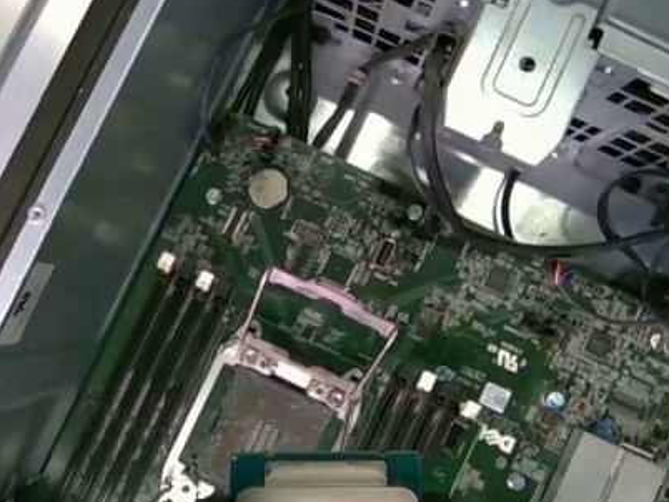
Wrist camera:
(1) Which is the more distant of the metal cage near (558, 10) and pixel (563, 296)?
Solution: pixel (563, 296)
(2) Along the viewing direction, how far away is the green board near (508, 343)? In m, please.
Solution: ~0.33 metres
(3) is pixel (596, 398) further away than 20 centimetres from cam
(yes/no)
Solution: yes
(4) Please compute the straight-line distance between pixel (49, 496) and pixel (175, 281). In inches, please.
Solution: ~5 inches
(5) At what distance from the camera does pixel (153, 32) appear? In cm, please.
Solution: ~19 centimetres
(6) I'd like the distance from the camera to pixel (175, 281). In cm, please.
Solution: ~31 centimetres
